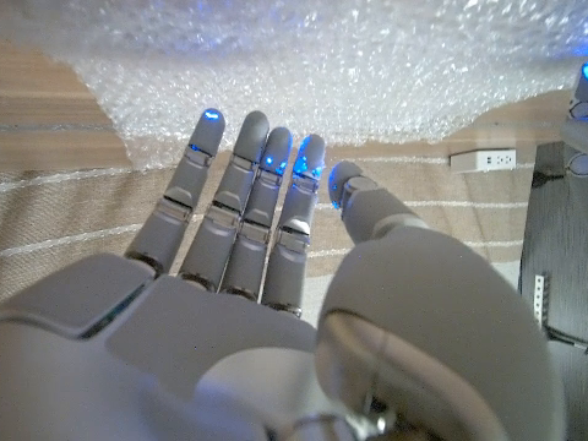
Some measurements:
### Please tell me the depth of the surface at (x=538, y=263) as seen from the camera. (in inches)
69.9

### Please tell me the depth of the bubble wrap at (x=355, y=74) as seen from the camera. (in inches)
8.1

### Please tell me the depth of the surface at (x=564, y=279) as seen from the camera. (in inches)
66.6

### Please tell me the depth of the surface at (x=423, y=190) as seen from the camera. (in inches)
30.9

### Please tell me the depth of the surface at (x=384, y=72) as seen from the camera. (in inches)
8.3

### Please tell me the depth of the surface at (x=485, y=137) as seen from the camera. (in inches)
22.9

